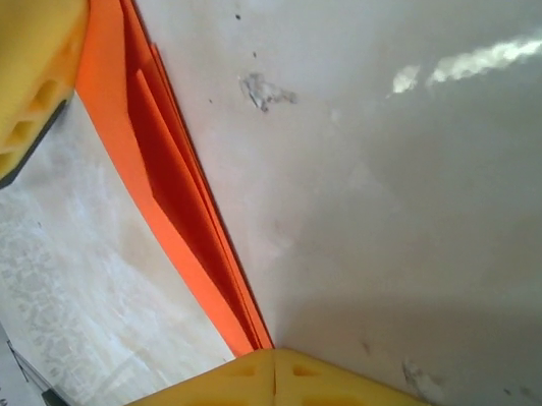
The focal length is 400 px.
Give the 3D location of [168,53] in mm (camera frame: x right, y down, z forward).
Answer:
(-21, -31, 83)

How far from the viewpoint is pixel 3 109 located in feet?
0.296

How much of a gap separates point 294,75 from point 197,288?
65mm

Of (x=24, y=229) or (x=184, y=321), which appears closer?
(x=184, y=321)

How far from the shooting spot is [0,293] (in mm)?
427

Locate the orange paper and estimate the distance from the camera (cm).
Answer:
(168, 204), 9.9 cm

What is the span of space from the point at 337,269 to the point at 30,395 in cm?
71.4

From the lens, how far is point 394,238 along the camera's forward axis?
0.060 m

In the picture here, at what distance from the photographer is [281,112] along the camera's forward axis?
0.068 metres

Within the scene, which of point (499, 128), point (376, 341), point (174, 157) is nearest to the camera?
point (499, 128)

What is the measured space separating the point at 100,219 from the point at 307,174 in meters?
0.100

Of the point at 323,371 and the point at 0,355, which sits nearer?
the point at 323,371

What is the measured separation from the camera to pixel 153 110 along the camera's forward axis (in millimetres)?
91

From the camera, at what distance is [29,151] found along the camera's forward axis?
117 mm

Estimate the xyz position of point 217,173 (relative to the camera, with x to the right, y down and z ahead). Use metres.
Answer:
(-0.011, -0.006, 0.086)

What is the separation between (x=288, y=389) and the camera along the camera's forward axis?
0.226 ft

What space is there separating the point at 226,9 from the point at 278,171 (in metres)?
0.029

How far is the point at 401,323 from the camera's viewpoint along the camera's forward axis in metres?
0.065
